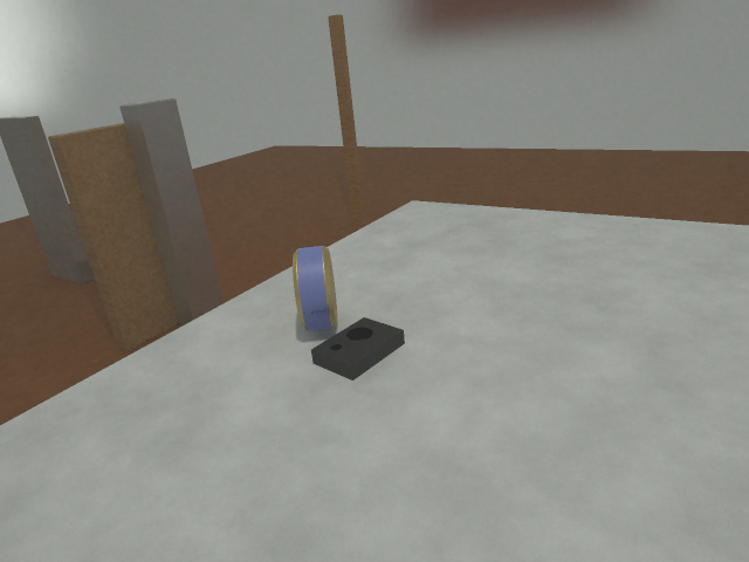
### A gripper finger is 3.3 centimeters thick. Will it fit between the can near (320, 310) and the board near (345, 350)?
No.

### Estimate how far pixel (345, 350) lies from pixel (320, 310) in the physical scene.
5.4 centimeters.

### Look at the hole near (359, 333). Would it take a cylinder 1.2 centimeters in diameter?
Yes.

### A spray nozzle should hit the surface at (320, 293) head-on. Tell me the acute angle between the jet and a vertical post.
74°.

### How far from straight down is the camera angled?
67°.

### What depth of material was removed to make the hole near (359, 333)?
1.3 centimeters.

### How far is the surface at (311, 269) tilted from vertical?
49°.

